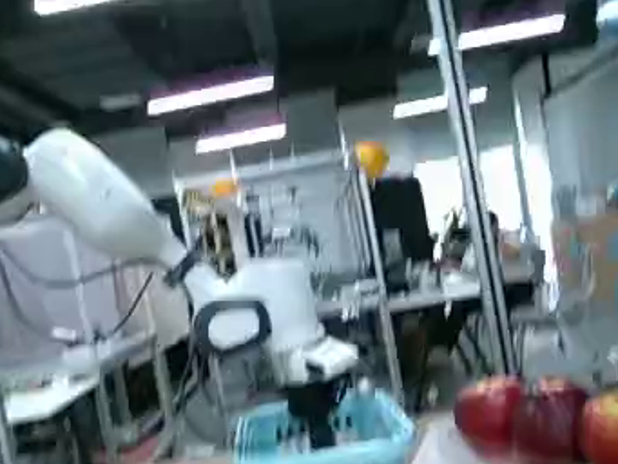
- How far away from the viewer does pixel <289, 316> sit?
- About 97.9 cm.
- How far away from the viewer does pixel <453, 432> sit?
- About 74.3 cm.
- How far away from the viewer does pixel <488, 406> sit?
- About 67.3 cm.
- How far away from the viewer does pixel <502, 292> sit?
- About 151.6 cm.
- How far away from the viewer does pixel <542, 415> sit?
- About 61.5 cm.
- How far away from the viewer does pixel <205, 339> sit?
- About 94.9 cm.
